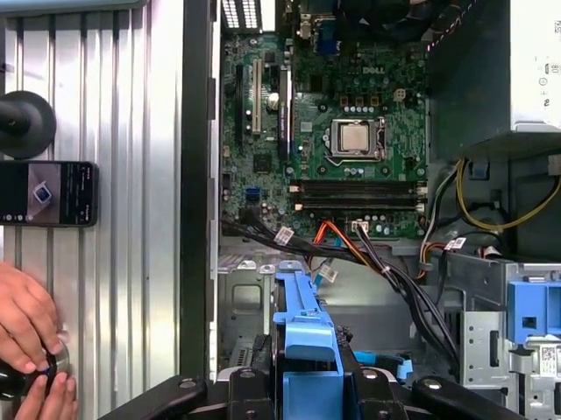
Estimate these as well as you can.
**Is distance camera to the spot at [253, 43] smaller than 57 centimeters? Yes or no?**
Yes.

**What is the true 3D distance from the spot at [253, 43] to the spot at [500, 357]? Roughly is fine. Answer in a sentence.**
The distance from the spot at [253, 43] to the spot at [500, 357] is 40 centimeters.

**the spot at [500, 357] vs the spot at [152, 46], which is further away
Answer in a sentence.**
Measured from the camera, the farther of the spot at [500, 357] and the spot at [152, 46] is the spot at [152, 46].

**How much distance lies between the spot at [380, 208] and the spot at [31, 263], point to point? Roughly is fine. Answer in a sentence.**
The Euclidean distance from the spot at [380, 208] to the spot at [31, 263] measures 43 centimeters.

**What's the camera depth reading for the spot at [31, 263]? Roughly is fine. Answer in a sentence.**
Seen from the camera, the spot at [31, 263] lies at a depth of 43 centimeters.

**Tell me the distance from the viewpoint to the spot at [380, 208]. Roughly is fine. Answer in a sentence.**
Relative to the camera, the spot at [380, 208] sits at a depth of 41 centimeters.

